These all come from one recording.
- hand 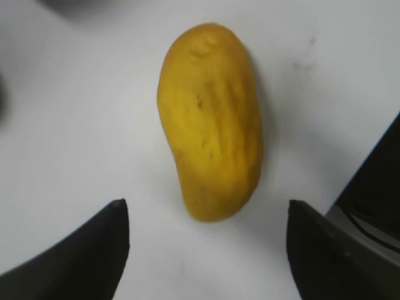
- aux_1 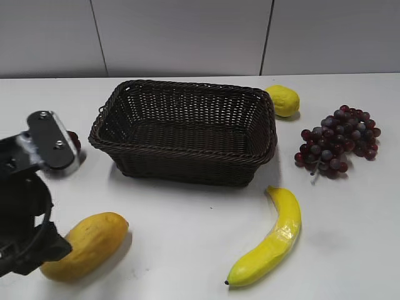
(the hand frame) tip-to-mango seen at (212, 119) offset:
right by 0.3 cm, up by 2.8 cm, forward by 5.0 cm
